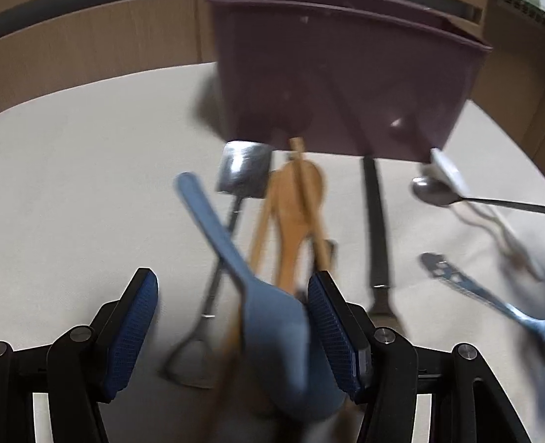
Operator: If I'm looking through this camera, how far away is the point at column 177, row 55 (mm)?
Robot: Looks like 282 mm.
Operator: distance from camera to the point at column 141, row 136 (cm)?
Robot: I'd say 21.2 cm.
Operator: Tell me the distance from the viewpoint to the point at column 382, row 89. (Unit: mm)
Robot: Its depth is about 170 mm.
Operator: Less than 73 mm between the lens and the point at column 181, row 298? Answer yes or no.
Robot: No.
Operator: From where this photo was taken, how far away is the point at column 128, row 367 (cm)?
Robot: 7.8 cm.
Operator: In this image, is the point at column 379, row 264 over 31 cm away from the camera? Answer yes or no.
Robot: No.
